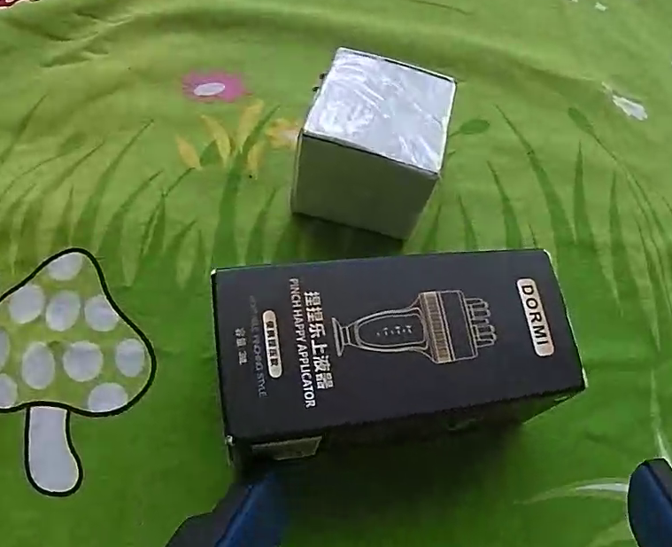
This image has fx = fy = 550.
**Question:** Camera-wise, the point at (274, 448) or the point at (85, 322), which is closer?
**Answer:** The point at (274, 448).

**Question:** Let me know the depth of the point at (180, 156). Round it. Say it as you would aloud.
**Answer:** Eighteen centimetres.

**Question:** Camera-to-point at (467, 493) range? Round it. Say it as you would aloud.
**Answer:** Fourteen centimetres.

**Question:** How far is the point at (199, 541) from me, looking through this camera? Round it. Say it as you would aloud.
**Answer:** Nine centimetres.

